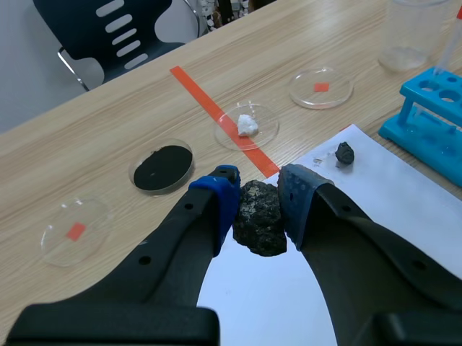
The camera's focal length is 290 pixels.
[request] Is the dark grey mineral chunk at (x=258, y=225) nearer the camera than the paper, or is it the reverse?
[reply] the dark grey mineral chunk
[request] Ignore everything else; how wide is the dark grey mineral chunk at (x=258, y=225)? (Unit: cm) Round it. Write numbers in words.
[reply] two centimetres
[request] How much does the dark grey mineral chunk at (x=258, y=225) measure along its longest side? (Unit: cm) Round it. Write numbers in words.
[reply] four centimetres
